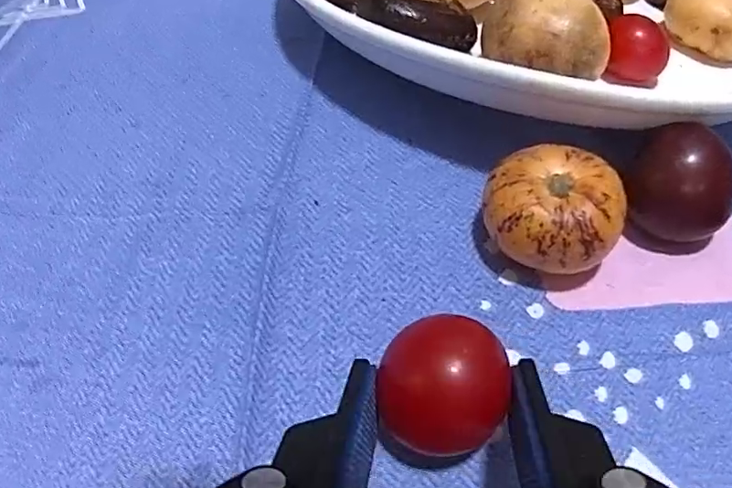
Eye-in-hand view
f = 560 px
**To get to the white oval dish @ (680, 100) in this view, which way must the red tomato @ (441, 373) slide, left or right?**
Right.

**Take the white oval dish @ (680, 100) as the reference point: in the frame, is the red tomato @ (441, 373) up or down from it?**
Down.

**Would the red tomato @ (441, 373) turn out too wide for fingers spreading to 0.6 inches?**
Yes.

